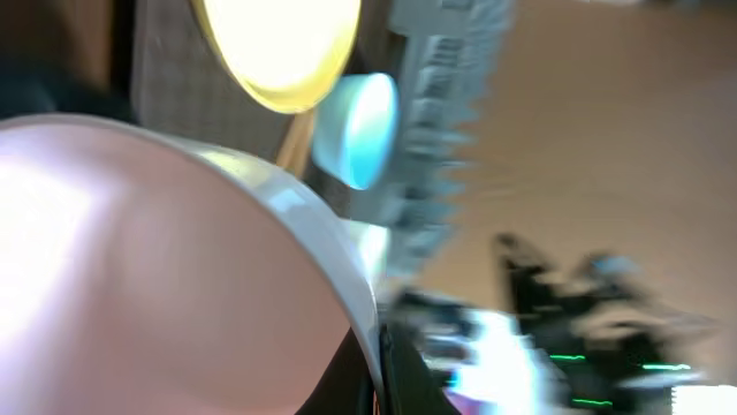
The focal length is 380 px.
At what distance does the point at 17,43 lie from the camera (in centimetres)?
14.8

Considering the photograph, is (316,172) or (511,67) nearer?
(316,172)

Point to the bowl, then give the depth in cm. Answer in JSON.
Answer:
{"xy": [151, 265], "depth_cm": 11.2}

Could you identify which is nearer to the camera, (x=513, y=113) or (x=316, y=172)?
(x=316, y=172)

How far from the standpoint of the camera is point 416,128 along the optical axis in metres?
0.49

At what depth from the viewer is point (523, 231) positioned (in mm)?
953

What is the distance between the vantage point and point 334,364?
71mm

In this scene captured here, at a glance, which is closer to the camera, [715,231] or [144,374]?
[144,374]

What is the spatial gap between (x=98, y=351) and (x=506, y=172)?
949 millimetres

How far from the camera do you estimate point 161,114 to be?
0.699 ft

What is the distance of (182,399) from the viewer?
0.12m

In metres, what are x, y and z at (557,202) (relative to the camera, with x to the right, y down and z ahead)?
(0.461, -0.015, 0.921)

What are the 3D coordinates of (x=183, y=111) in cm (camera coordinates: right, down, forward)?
(-11.4, -5.9, 22.6)

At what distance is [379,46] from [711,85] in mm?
805

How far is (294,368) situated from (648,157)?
1002mm

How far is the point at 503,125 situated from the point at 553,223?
0.27m

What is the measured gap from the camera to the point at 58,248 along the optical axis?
10.3 cm

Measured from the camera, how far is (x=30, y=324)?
0.10 metres
